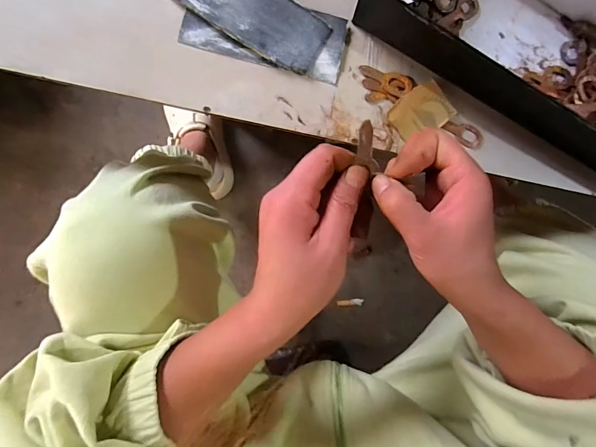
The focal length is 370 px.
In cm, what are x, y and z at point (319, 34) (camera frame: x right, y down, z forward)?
(2.0, -17.0, 31.9)

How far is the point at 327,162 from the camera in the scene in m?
0.235

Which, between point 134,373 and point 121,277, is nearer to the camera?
point 134,373

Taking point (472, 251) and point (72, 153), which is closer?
point (472, 251)

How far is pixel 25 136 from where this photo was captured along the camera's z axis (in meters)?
0.750

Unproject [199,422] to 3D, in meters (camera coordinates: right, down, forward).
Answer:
(-0.069, 0.143, 0.292)

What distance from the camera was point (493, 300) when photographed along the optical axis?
0.785ft

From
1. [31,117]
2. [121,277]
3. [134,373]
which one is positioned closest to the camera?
[134,373]

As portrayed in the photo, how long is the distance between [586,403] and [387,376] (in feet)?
0.769

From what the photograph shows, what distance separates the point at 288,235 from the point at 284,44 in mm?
185

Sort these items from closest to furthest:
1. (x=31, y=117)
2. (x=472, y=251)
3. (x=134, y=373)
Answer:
(x=472, y=251), (x=134, y=373), (x=31, y=117)

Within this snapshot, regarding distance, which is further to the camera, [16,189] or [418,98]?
[16,189]

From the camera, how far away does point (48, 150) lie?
76.9 centimetres

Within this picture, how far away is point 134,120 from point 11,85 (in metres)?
0.198

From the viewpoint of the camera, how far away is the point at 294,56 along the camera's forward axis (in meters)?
0.320

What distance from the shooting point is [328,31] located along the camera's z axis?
32.0cm

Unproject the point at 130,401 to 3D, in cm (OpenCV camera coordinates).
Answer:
(-11.0, 11.8, 27.5)

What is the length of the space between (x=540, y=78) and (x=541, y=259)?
7.19 inches

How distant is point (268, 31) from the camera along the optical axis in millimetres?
317

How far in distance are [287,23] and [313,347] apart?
25.06 inches

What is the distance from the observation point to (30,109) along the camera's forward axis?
29.06 inches

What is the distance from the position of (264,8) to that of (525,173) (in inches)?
11.87

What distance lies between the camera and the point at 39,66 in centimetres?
32.7
